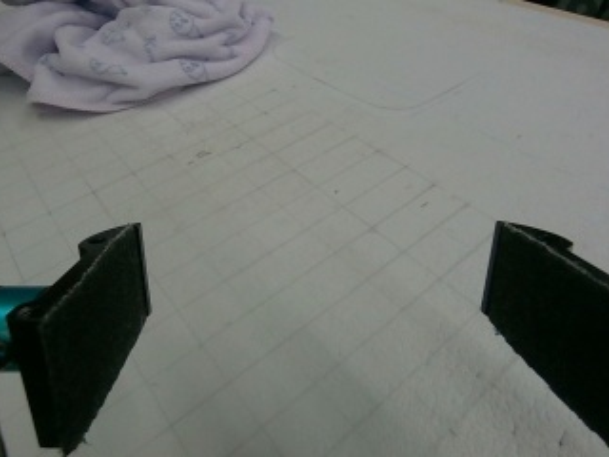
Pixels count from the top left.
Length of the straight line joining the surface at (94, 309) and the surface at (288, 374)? around 9.7 cm
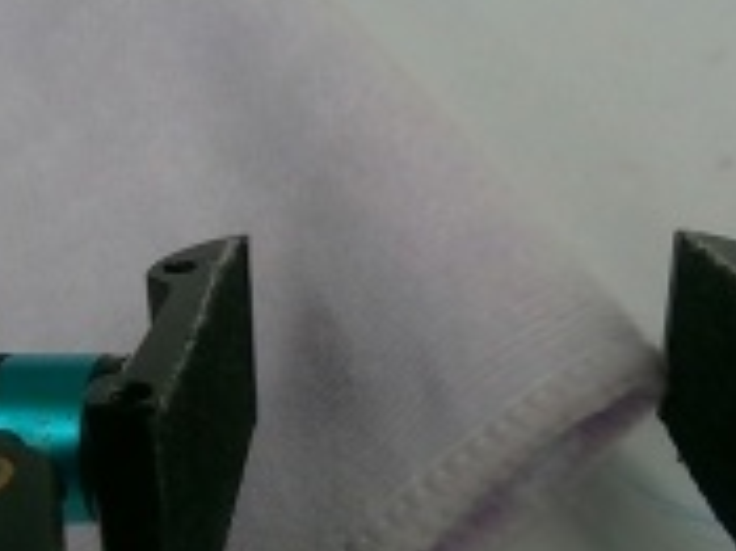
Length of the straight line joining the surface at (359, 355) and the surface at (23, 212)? around 5.7 cm
